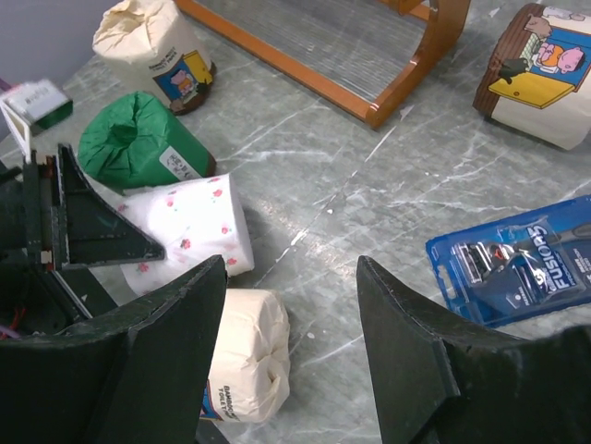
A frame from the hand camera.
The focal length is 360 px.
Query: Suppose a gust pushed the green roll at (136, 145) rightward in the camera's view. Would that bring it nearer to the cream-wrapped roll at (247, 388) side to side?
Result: yes
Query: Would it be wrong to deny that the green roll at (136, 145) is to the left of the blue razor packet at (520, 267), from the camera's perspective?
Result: yes
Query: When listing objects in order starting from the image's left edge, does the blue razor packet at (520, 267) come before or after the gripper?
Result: after
